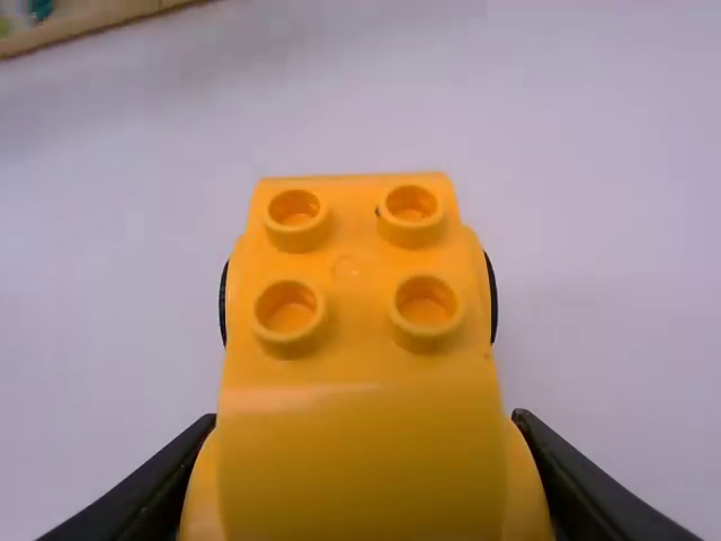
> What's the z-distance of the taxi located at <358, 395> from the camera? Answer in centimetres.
5 centimetres
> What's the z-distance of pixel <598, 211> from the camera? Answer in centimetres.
18 centimetres
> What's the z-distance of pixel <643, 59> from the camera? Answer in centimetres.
23 centimetres
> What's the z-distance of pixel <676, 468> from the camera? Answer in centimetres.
12 centimetres
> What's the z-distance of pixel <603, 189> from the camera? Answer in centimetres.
18 centimetres
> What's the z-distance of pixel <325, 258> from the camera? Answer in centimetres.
6 centimetres
